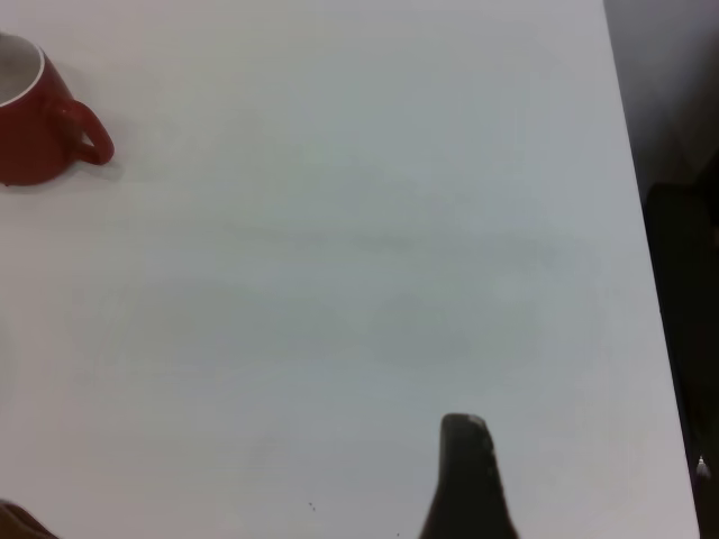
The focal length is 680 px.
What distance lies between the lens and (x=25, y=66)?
21.16 inches

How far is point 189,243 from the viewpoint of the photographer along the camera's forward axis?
53.2cm

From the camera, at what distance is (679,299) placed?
67.4 centimetres

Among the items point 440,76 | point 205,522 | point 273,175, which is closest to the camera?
point 205,522

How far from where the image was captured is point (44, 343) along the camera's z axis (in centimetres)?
48.9

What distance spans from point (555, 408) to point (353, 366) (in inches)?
5.66

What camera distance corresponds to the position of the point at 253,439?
18.15 inches

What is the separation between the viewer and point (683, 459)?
1.520ft

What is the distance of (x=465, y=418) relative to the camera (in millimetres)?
471

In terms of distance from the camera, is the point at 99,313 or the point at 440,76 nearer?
the point at 99,313

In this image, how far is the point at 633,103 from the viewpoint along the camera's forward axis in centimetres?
98.8

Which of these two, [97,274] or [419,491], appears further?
[97,274]

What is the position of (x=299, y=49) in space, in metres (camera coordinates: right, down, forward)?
(-0.050, -0.209, 0.634)

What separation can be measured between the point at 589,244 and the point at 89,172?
0.406 m

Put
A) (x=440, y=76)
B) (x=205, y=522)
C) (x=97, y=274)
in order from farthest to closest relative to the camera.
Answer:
(x=440, y=76) → (x=97, y=274) → (x=205, y=522)

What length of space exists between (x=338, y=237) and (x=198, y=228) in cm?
11.1

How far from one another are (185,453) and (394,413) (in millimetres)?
142

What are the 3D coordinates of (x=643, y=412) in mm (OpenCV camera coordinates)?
(201, 96, 479)

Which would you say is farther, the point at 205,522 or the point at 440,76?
the point at 440,76

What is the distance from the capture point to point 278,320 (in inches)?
19.81

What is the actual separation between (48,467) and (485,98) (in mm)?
455

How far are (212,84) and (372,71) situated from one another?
0.471ft

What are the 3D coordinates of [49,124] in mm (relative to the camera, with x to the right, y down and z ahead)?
(-223, -112, 508)
